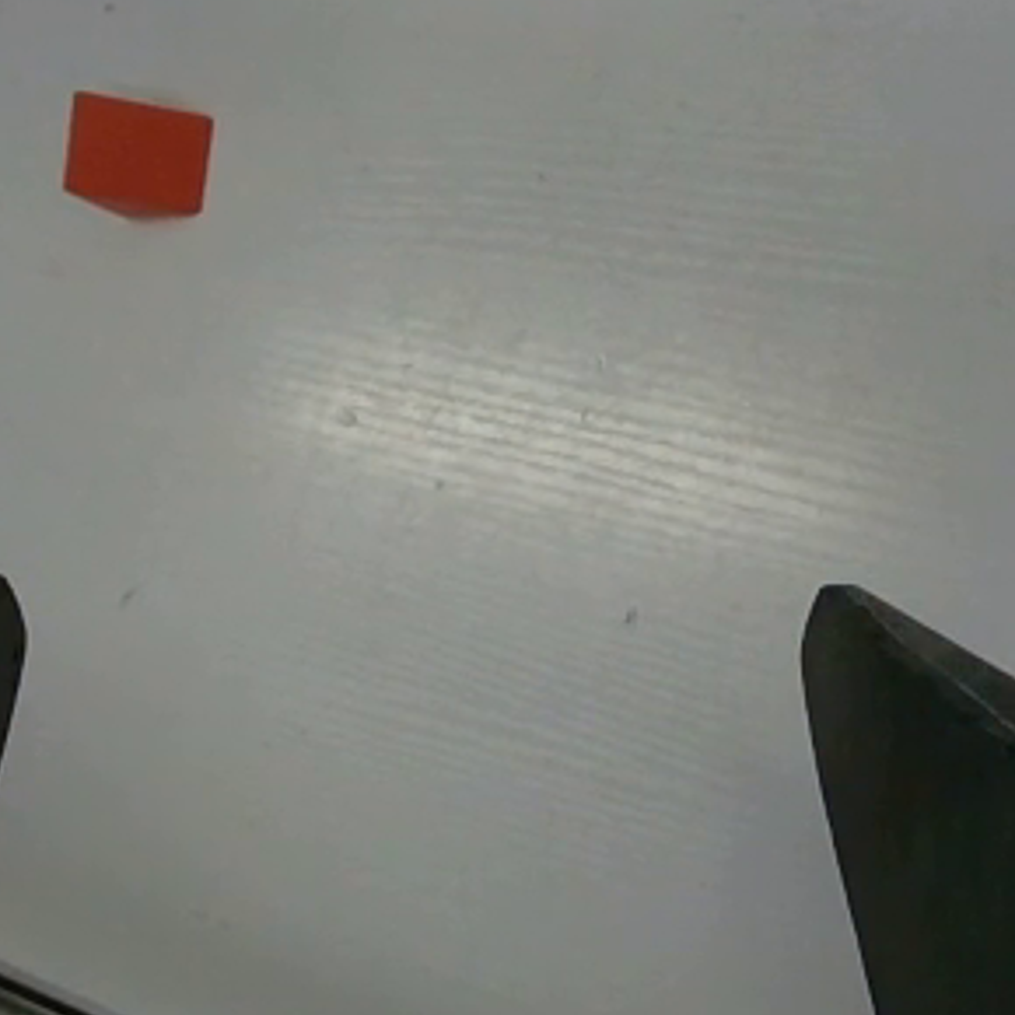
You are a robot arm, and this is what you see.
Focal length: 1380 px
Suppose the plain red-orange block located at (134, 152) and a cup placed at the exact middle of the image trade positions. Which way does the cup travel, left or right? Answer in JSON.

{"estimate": "left"}

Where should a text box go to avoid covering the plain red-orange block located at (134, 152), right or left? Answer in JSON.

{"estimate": "right"}

